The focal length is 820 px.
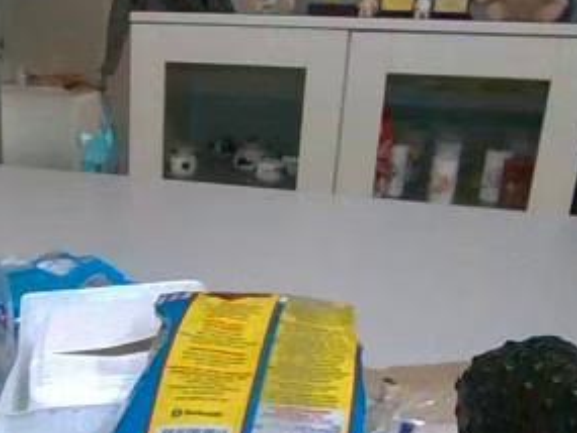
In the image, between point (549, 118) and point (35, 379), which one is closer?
point (35, 379)

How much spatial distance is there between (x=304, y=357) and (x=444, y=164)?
1077 mm

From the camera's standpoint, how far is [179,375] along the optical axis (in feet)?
1.023

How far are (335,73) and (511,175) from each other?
31.2 centimetres

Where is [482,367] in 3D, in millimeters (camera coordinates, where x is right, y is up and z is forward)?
(23, -19, 106)

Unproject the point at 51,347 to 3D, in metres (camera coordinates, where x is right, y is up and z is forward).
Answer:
(-0.112, -0.061, 0.375)

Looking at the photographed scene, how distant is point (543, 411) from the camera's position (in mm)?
92

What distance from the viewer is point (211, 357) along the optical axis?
0.322m

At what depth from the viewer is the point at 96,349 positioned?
14.83 inches

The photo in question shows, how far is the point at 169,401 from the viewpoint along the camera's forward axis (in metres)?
0.299

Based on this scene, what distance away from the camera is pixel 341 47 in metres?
1.335

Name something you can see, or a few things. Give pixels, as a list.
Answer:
- white glass-door cabinet [365, 112]

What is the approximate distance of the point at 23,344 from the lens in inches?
14.84

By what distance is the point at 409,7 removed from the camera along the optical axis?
157.9 cm

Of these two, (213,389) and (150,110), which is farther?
(150,110)

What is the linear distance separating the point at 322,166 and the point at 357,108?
107 mm

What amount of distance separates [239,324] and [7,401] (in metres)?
0.105
